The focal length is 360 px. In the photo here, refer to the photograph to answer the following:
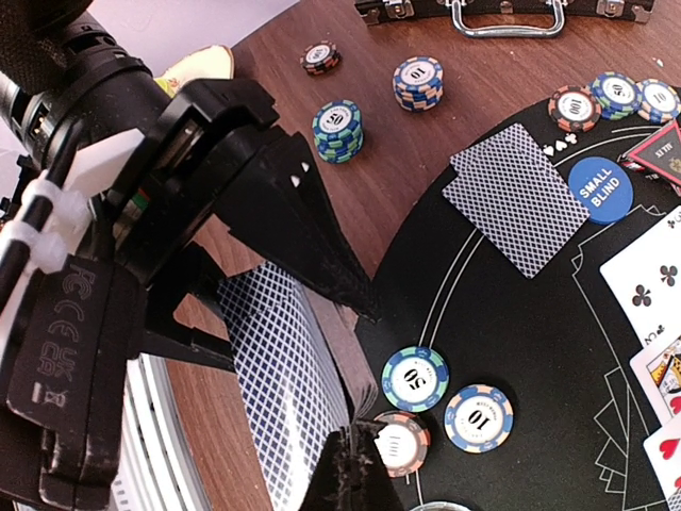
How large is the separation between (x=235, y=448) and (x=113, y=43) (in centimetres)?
27.3

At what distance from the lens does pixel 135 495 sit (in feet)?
0.86

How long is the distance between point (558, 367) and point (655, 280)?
8.7 centimetres

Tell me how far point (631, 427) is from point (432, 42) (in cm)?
34.4

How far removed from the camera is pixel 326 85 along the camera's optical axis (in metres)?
0.32

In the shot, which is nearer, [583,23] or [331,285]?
[331,285]

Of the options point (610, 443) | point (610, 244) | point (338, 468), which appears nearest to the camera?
point (338, 468)

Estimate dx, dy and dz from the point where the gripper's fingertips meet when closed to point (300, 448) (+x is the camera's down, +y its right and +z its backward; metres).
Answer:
(0.008, -0.016, -0.010)

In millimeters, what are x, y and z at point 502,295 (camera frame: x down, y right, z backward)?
(27, 97, -207)

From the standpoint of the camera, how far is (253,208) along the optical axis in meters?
0.10

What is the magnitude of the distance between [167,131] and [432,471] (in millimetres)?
220

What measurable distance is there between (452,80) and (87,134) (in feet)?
0.89

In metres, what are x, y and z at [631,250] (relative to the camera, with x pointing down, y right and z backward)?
(-0.001, 0.182, -0.180)

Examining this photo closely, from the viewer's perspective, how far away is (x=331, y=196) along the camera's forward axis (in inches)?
11.00

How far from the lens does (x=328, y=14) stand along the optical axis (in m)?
0.36

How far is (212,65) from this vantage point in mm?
381

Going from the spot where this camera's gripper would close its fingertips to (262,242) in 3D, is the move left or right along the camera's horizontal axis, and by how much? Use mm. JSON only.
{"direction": "left", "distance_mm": 26}

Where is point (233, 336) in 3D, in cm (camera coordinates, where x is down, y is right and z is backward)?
(3.5, -4.6, -14.2)

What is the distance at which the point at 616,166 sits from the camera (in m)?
0.20

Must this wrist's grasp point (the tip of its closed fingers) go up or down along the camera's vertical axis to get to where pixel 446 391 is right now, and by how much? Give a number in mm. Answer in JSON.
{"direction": "down", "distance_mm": 29}

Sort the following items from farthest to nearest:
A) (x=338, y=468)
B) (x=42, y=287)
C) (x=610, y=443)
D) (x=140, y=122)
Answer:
(x=610, y=443), (x=140, y=122), (x=338, y=468), (x=42, y=287)

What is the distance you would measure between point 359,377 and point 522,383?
0.13 m

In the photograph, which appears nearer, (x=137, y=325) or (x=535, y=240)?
(x=137, y=325)

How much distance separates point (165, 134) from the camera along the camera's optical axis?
84mm

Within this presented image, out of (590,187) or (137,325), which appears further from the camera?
(590,187)

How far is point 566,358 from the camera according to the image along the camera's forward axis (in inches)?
7.10

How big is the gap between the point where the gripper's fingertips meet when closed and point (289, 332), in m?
0.05
